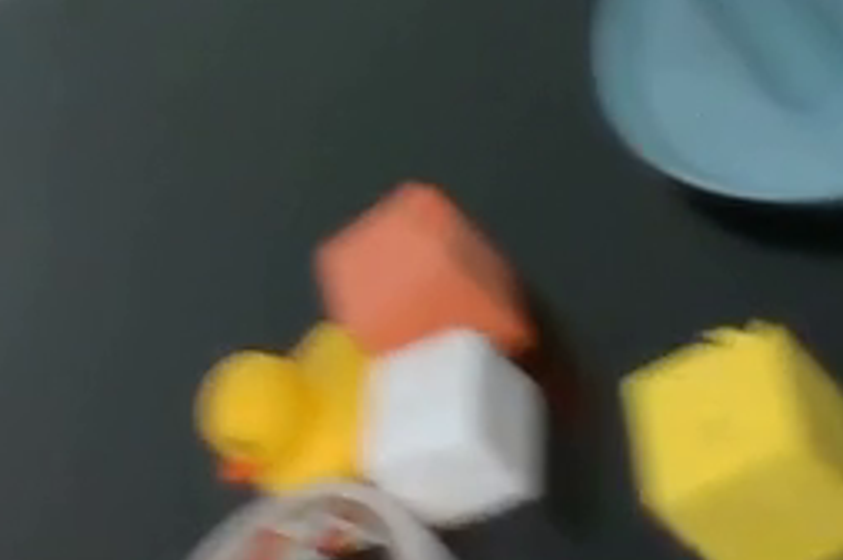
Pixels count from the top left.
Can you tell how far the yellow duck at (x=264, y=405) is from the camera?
Its depth is about 52.5 cm.
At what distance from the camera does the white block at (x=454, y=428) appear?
Roughly 46.5 cm from the viewpoint.
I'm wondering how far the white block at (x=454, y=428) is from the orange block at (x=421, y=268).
That's roughly 5.3 cm.
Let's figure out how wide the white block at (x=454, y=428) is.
Best guess: 4.4 cm.
